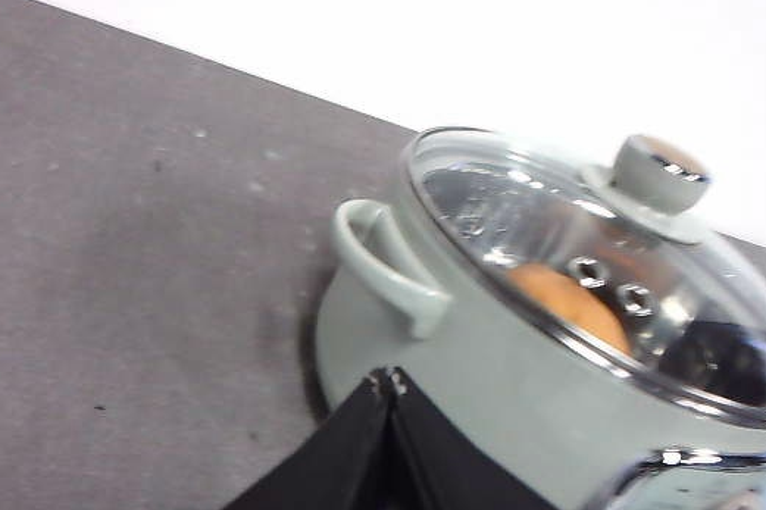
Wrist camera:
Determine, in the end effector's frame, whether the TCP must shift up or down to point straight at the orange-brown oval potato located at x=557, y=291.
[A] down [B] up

[A] down

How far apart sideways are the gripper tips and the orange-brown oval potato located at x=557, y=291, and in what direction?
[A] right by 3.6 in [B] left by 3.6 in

[A] right by 3.6 in

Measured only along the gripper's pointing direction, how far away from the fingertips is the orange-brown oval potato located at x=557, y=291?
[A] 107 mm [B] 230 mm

[B] 230 mm

